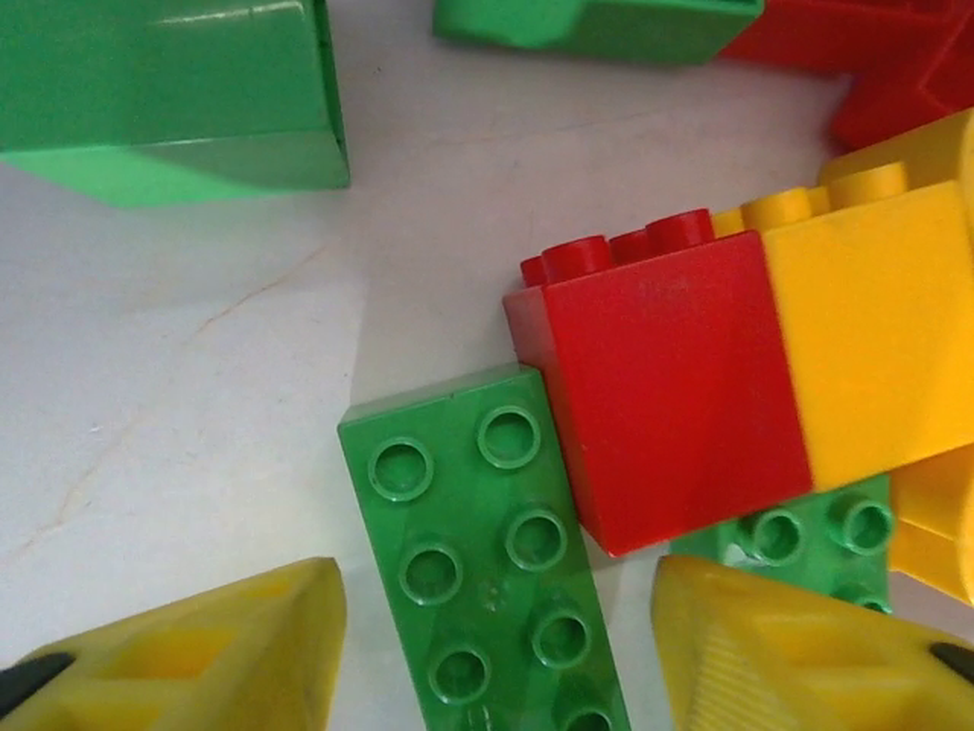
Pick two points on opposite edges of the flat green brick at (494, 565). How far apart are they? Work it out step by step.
True size ≈ 3.1 cm
Endpoints: (386, 594), (584, 543)
Size in pixels = √((584 - 386)² + (594 - 543)²) = 204 px
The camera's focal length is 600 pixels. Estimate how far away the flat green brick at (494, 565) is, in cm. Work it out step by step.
Distance = focal length · true size / size in pixels = 600 · 3.1 / 204 = 9.1 cm
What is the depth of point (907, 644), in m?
0.06
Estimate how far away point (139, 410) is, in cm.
10.1
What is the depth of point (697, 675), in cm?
7.4
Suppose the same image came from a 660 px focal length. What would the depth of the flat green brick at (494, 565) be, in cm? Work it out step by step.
Distance = focal length · true size / size in pixels = 660 · 3.1 / 204 = 10.0 cm
